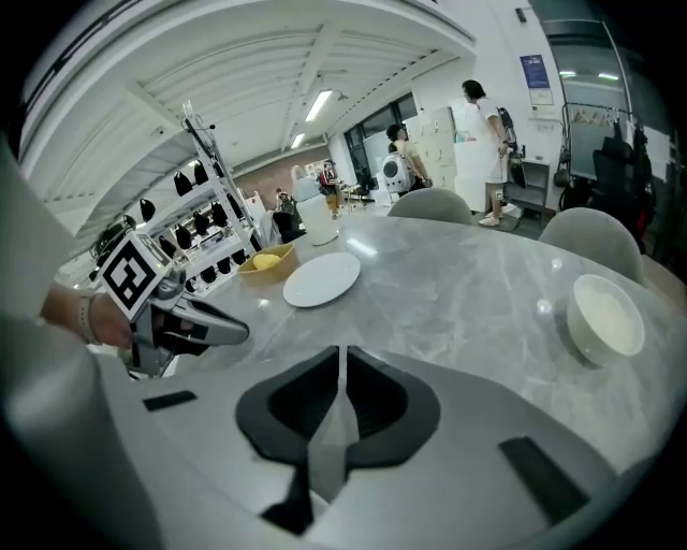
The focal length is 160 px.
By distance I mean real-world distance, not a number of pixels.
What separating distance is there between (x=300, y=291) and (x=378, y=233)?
245mm

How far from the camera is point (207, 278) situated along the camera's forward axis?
1443mm

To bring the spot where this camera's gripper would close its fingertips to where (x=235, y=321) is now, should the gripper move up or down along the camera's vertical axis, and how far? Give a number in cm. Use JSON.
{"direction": "down", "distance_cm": 2.2}

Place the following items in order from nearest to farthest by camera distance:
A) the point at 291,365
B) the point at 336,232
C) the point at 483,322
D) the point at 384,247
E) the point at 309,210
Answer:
the point at 483,322, the point at 291,365, the point at 384,247, the point at 309,210, the point at 336,232

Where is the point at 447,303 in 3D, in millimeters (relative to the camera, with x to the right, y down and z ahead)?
(131, 45, 180)

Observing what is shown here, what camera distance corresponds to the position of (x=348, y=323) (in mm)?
207

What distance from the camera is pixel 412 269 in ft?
0.84

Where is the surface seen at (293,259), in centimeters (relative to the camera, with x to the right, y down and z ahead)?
(-12.1, -2.1, 38.5)

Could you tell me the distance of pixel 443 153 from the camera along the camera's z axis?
6.410 feet

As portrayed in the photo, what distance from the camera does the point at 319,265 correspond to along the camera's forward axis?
1.168 feet

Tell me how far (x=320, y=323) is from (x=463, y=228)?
0.35 meters

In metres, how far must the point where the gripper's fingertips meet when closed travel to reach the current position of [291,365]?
0.11

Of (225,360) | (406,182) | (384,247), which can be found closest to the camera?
(225,360)

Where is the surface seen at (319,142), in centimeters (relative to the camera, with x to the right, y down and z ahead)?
(-80.6, -428.8, 467.5)

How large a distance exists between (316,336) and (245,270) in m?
0.33

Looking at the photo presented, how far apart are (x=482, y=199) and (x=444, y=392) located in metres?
2.73

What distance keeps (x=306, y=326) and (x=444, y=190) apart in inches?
17.94

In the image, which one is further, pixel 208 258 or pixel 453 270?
pixel 208 258

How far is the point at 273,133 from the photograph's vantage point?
130.51 inches

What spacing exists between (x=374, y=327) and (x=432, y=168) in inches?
122.59

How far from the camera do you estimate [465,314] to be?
0.523ft

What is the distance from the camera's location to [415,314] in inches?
7.28

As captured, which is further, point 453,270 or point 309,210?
point 309,210

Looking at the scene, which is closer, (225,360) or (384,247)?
(225,360)

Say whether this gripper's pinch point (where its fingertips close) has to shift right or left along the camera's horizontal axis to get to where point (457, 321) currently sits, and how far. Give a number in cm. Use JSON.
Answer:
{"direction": "right", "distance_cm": 13.7}

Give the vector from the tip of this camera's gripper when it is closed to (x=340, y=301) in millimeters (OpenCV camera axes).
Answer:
(4, -1, 140)

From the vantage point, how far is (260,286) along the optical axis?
1.227ft
